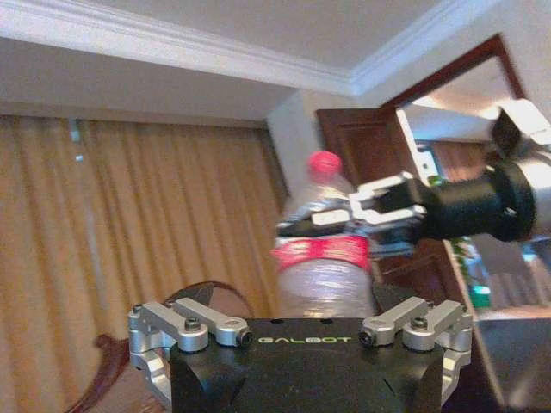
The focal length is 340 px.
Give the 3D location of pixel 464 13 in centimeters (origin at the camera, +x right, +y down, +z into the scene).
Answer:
(125.1, -132.3, 225.1)

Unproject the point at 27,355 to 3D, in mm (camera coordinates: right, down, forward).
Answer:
(-1306, 758, 1754)

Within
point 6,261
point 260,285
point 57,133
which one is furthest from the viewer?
point 260,285

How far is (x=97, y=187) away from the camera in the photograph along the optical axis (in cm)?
221.4

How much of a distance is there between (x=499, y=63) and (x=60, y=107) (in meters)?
2.749

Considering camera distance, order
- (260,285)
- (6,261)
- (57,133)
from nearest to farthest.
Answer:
(6,261) < (57,133) < (260,285)

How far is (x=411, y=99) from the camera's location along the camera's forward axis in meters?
2.583

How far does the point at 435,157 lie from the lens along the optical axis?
3012 mm

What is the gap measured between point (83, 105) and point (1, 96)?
15.53 inches

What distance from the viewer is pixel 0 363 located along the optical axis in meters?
1.682

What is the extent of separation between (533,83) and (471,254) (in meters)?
1.223

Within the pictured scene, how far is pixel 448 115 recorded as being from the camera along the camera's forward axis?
103.72 inches

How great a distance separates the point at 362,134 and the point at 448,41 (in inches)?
33.73

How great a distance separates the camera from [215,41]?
82.36 inches

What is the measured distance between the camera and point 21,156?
1.996m

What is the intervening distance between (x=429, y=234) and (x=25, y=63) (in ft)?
6.461

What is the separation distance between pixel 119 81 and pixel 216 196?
1153 millimetres

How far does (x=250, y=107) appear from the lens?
265.2cm

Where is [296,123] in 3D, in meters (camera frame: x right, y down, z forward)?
(0.146, -0.664, 2.575)

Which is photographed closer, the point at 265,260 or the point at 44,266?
the point at 44,266

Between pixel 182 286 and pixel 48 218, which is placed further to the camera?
pixel 182 286

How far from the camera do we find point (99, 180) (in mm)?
2242
